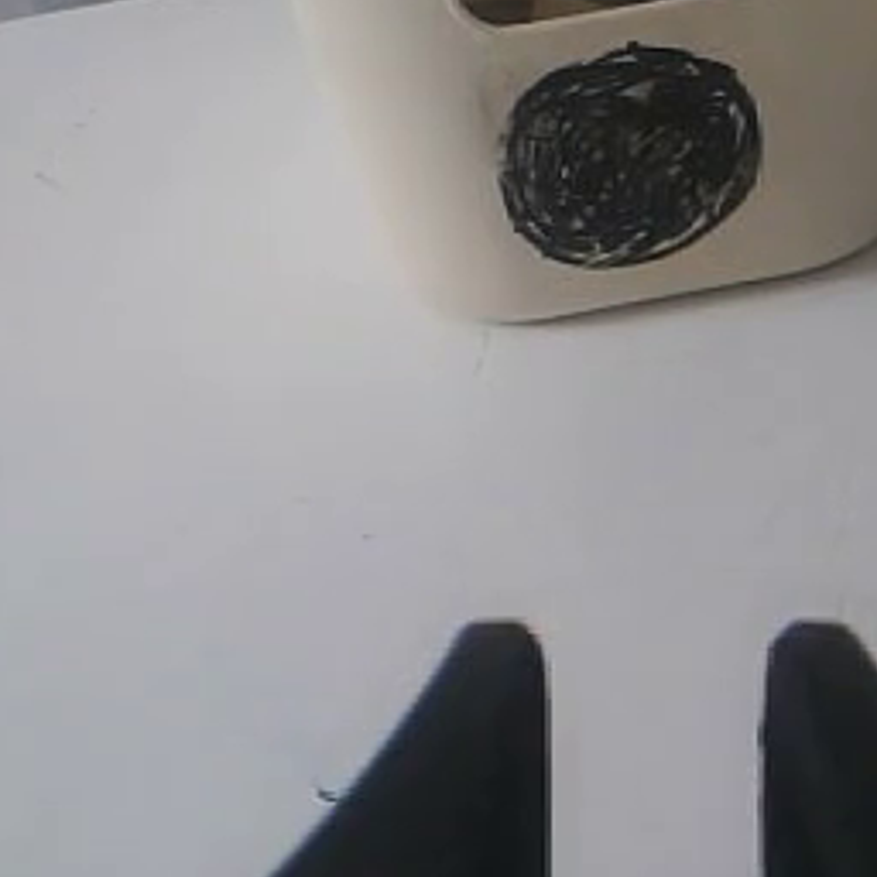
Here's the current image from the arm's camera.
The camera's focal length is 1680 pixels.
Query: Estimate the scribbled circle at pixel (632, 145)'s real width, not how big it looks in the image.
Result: 6.9 cm.
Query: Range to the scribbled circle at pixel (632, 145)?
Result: 43.3 cm.
